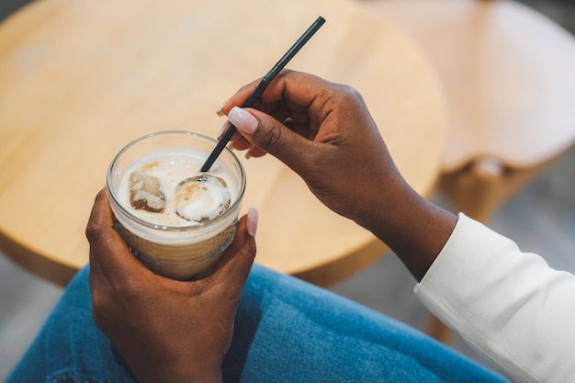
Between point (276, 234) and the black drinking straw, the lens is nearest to the black drinking straw.
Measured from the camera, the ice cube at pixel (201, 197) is 0.56 m away.
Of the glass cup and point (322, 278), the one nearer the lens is the glass cup.
